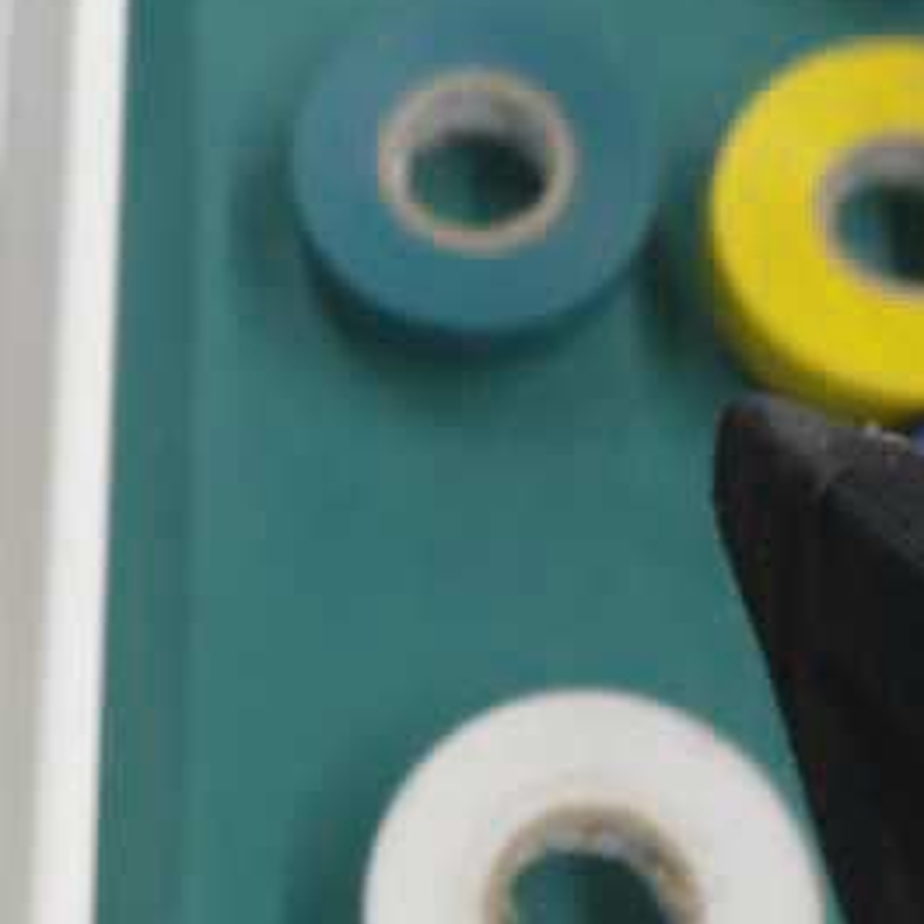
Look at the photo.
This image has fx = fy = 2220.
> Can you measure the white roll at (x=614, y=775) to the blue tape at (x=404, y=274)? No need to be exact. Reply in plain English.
The vector from the white roll at (x=614, y=775) to the blue tape at (x=404, y=274) has a length of 10 cm.
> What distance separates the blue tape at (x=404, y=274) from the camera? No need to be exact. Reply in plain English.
The z-distance from the camera to the blue tape at (x=404, y=274) is 42 cm.
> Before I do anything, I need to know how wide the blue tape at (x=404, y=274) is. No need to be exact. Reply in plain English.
The physical width of the blue tape at (x=404, y=274) comes out to 7 cm.
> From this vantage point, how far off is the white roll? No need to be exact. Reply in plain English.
By my estimate, the white roll is 38 cm from the camera.
